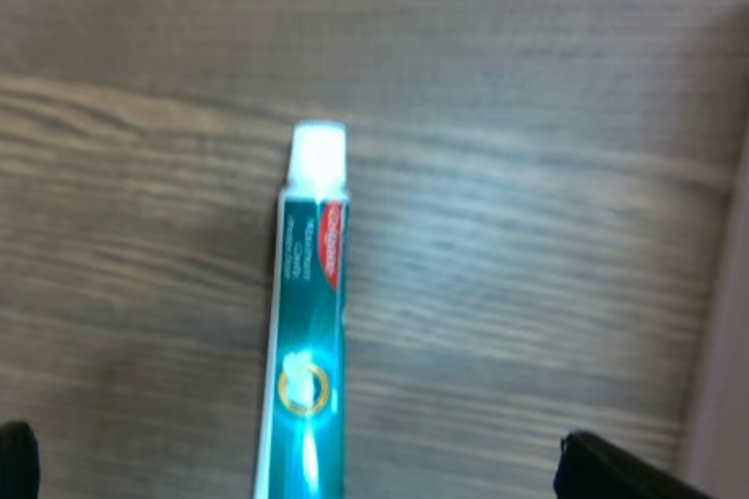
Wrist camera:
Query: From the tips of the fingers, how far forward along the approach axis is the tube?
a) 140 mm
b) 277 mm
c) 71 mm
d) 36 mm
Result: d
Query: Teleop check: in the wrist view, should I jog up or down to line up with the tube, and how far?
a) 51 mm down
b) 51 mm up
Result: a
